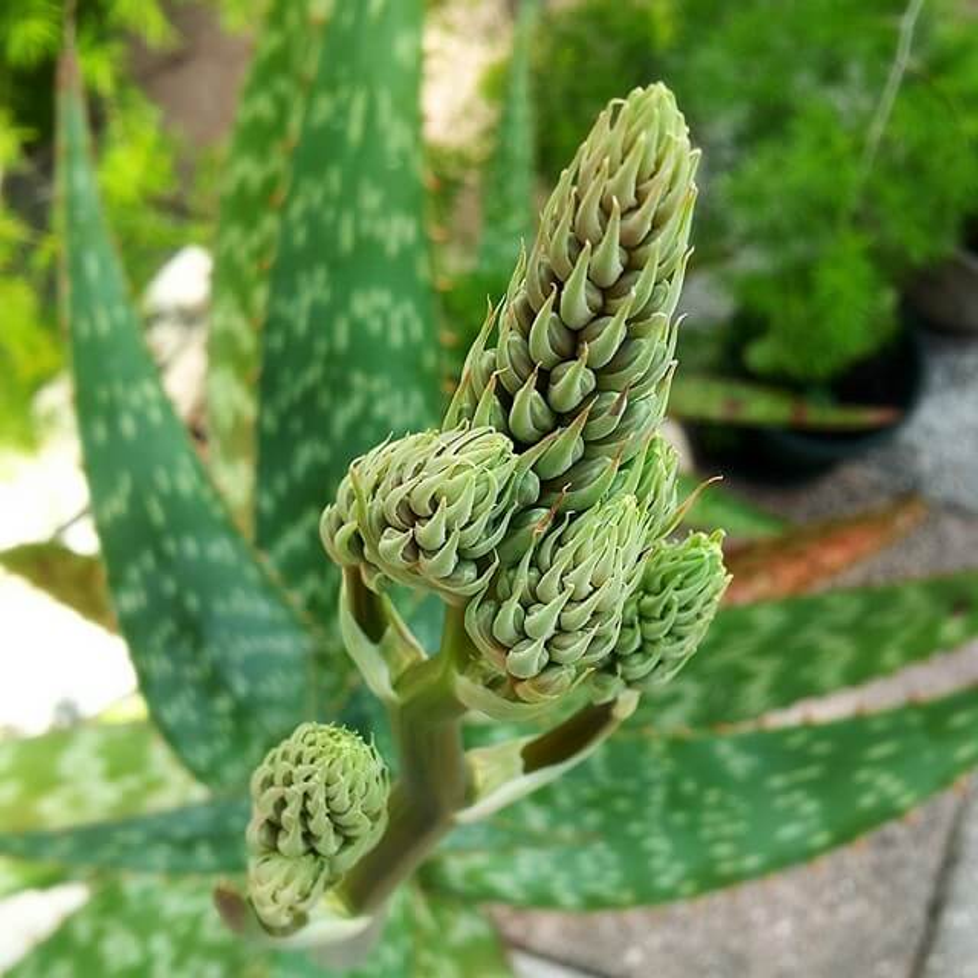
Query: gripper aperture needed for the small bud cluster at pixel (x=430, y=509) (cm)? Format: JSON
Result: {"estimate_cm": 3.3}
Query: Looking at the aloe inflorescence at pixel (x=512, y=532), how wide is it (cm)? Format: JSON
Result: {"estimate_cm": 7.4}
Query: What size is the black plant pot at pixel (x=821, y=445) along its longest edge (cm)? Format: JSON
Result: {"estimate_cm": 15.1}
